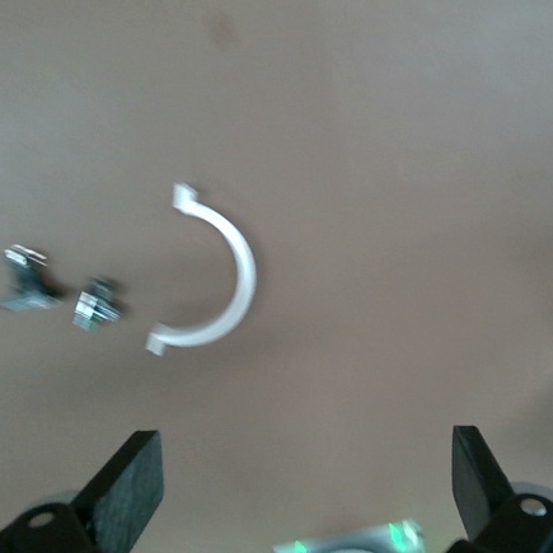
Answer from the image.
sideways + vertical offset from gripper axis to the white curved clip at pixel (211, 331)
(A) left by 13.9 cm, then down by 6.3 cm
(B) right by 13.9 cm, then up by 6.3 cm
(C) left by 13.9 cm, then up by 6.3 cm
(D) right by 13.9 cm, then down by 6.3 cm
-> (A)
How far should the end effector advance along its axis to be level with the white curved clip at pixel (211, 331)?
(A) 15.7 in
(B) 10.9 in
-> (A)
